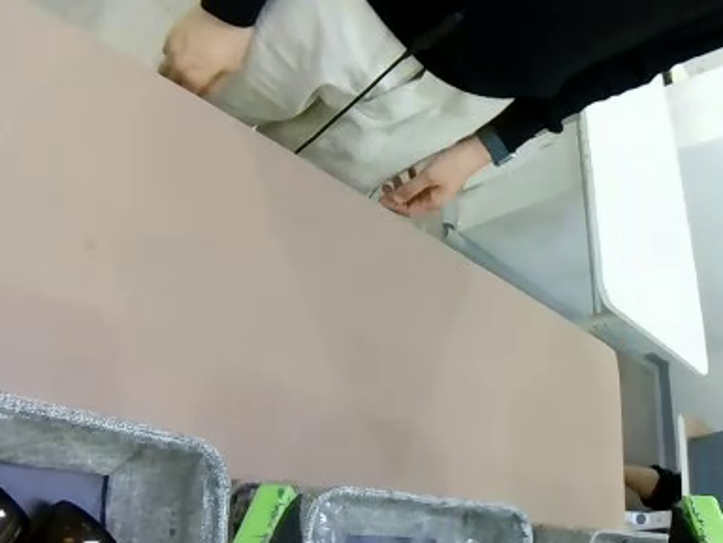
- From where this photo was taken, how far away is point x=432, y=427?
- 71.2 cm
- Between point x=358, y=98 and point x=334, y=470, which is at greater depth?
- point x=358, y=98
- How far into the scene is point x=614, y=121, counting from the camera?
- 149.1 cm
